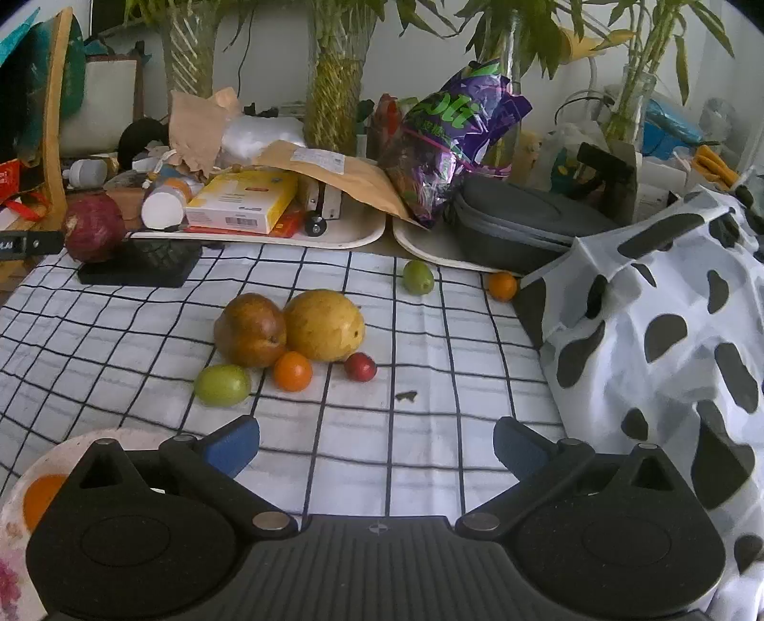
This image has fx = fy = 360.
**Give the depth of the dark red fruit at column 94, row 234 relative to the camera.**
Its depth is about 0.267 metres.

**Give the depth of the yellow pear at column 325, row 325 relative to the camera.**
Its depth is about 0.231 metres.

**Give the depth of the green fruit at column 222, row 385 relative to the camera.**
Its depth is about 0.212 metres.

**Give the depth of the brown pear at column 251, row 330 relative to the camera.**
Its depth is about 0.212 metres.

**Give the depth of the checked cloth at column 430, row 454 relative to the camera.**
Its depth is about 0.218 metres.

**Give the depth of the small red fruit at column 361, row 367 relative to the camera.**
Its depth is about 0.244 metres.

